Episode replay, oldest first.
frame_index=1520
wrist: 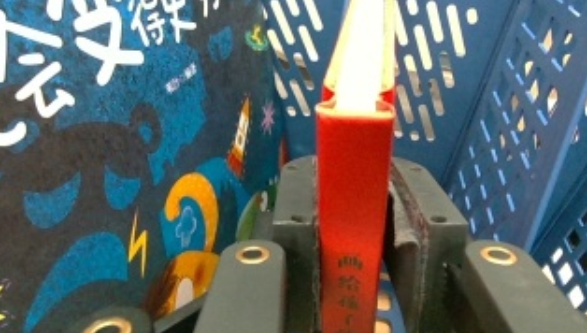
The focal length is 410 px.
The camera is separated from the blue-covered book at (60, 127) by 4.1 inches.
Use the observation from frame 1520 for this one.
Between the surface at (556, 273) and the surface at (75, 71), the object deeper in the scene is the surface at (556, 273).
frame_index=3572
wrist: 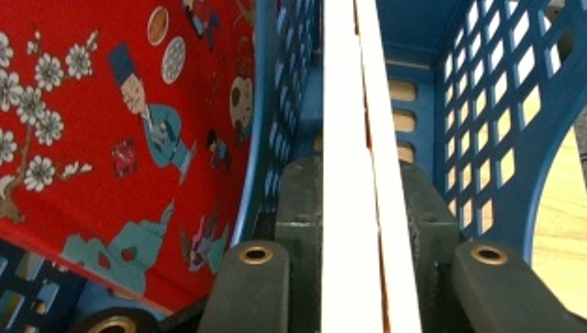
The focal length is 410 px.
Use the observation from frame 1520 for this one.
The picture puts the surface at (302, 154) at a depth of 11.3 inches.
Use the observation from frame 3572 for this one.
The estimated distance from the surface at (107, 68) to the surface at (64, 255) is 1.8 inches.
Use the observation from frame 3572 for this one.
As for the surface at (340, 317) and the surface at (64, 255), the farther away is the surface at (64, 255).
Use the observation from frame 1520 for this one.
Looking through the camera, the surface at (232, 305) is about 2.3 inches away.
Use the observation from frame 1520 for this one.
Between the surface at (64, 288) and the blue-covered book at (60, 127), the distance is 1.6 inches.
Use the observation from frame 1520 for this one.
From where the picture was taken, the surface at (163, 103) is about 5.7 inches away.
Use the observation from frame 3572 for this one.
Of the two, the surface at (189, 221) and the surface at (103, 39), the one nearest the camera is the surface at (103, 39).
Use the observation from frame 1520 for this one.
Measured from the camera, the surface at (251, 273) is 2.6 inches away.
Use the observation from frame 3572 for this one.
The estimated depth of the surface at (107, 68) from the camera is 4.0 inches.
